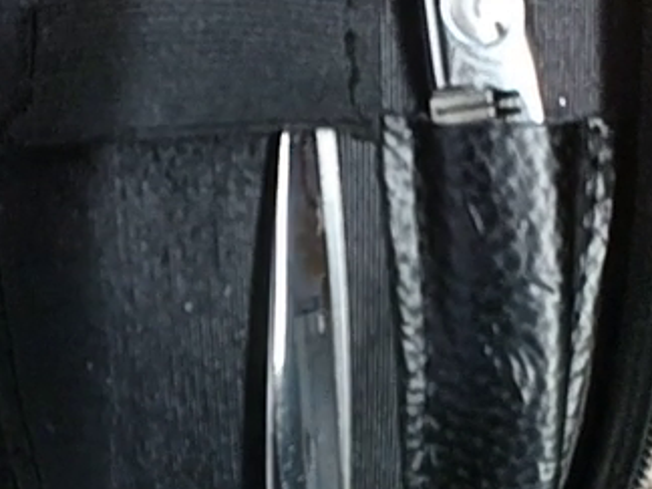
Measure how far the spot at [403, 149] and the spot at [145, 481] are from each other. (Unit: cm)
5.6
Depth to the spot at [216, 95], please. (Unit: cm)
7.0
Range to the spot at [107, 371], in cm?
8.4
Please report the distance between the lens and the spot at [403, 149]. (Unit: cm)
8.0
Distance from camera to the spot at [516, 284]: does it exceed 20 centimetres?
Nope
